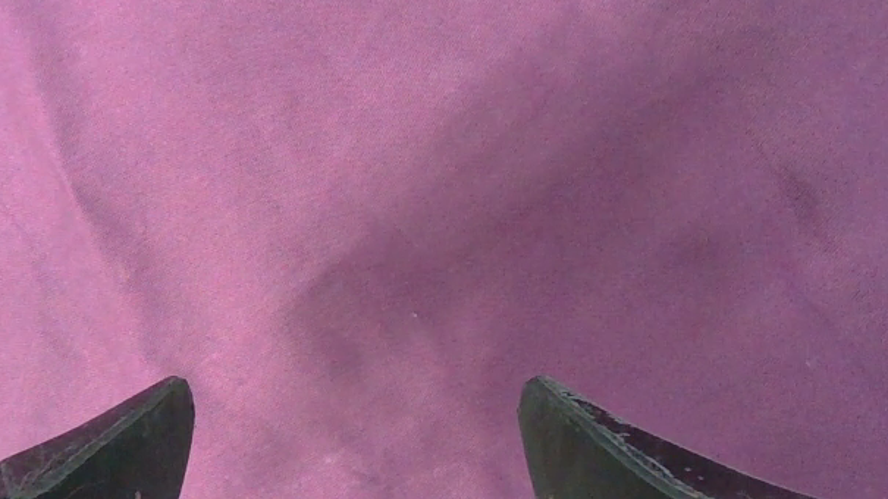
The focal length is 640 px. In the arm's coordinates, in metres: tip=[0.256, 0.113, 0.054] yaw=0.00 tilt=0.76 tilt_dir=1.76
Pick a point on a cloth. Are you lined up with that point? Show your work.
Cloth: pixel (345, 184)
Where the gripper would land if it went straight down: (385, 351)
Error right in the picture ≈ -0.012 m
Error up in the picture ≈ 0.051 m
Picture right, in the arm's axes = (cos(yaw), sin(yaw)) = (cos(0.00), sin(0.00)) = (1.000, 0.000)
Picture up, in the arm's axes = (-sin(yaw), cos(yaw)) = (0.000, 1.000)
Move = error right × picture right + error up × picture up = -0.012 × (1.000, 0.000) + 0.051 × (0.000, 1.000) = (-0.012, 0.051) m
Goal = tip + move = (0.256, 0.113) + (-0.012, 0.051) = (0.244, 0.164) m
Length of the move = √((-0.012)² + 0.051²) = 0.052 m
Lined up (within 0.02 m)? 0.052 ≥ 0.02, so no
